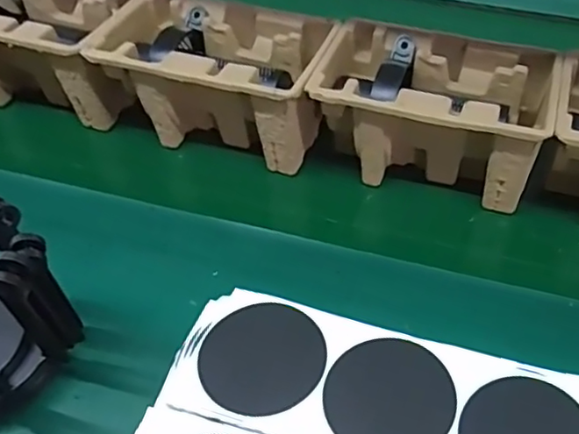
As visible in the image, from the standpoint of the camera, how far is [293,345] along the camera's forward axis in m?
0.437

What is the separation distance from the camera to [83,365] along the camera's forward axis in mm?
472

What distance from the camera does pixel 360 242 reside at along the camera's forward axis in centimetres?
62.6

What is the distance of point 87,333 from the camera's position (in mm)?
492

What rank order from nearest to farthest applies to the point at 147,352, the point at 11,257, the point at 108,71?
1. the point at 11,257
2. the point at 147,352
3. the point at 108,71

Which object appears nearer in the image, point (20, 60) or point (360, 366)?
point (360, 366)

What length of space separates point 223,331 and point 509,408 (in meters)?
0.222

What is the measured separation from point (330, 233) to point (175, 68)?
0.226m

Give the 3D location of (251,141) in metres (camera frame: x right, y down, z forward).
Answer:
(-0.039, -0.080, 0.652)

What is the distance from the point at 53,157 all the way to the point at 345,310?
1.427ft

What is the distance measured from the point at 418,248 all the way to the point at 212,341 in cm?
25.9

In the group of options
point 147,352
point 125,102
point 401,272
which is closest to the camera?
point 147,352

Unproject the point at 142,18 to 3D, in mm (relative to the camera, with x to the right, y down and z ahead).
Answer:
(-154, -210, 672)

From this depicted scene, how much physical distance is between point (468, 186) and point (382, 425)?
0.960ft

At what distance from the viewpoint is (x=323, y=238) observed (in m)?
0.643

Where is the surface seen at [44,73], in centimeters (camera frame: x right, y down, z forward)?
(-27.3, -15.9, 71.3)

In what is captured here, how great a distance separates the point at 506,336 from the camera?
50.2 centimetres

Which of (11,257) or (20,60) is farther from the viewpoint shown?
(20,60)

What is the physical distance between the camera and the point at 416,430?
38.6 centimetres

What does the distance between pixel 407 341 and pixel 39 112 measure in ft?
1.767

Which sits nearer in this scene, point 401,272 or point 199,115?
point 401,272

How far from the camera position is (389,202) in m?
0.607

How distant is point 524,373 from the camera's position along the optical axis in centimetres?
40.3
